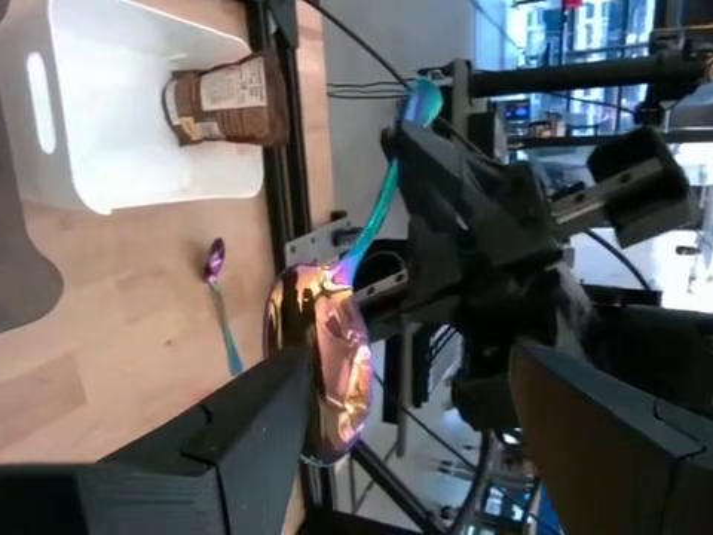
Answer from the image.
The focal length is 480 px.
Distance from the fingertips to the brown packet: 14.7 inches.
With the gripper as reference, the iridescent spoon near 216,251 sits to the left.
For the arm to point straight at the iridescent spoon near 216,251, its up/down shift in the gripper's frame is 3.7 inches down.
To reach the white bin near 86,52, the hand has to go left.
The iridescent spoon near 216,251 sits 19.4 inches from the camera.
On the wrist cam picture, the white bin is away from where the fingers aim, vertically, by 3.5 inches up.
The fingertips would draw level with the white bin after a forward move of 12.1 inches.
